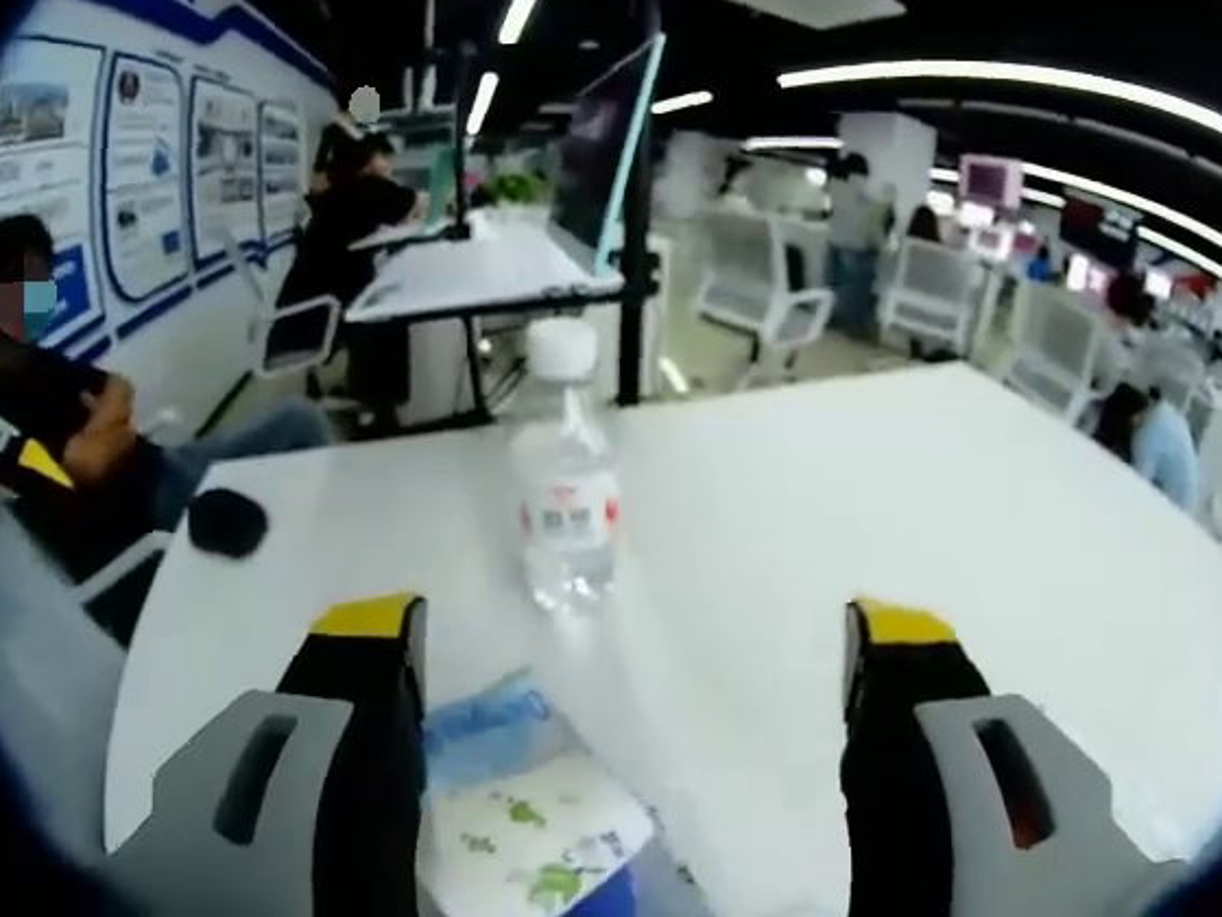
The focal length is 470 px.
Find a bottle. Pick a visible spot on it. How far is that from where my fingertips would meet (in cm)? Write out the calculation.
Where the fingertips would meet: pixel (666, 589), depth ≈ 12.8 cm
Bottle: pixel (559, 453), depth ≈ 21.8 cm
Forward = object depth - fingertip depth = 21.8 - 12.8 = 9.0 cm
Right of the fingertips ≈ -4.3 cm
Down from the fingertips ≈ -3.1 cm
Total distance = √(forward² + right² + down²) = √(9.0² + (-4.3)² + (-3.1)²) = 10.4 cm
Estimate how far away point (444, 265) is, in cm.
53.3
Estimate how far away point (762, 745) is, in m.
0.190
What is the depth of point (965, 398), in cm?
59.7
